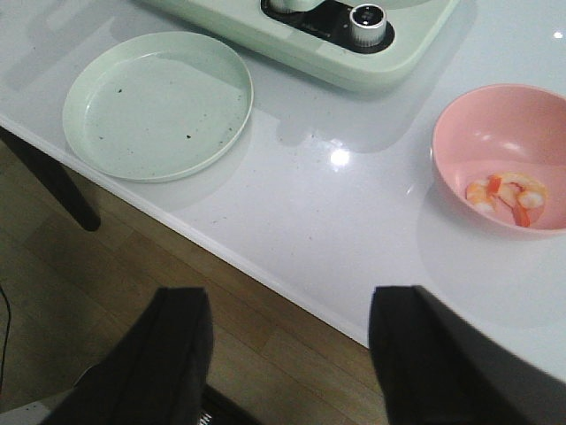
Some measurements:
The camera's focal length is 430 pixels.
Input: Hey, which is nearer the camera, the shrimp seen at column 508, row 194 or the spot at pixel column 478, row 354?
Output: The spot at pixel column 478, row 354
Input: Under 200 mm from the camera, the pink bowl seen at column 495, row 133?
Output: No
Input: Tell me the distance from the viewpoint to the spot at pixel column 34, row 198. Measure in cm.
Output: 132.7 cm
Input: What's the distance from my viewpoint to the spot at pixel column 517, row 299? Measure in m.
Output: 0.335 m
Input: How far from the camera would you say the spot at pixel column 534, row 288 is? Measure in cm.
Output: 33.9 cm
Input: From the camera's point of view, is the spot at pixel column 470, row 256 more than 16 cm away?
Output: Yes
